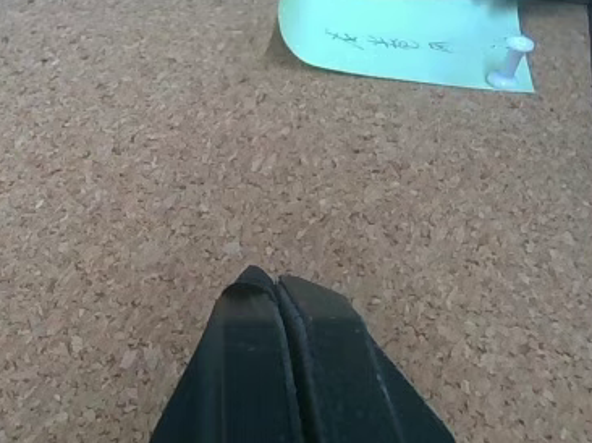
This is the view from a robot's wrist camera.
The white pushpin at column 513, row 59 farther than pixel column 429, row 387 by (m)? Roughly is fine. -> 0.06 meters
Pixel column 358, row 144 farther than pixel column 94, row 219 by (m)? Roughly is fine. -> 0.02 meters
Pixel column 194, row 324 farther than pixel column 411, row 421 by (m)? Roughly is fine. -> 0.04 meters
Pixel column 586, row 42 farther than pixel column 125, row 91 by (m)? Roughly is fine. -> 0.03 meters
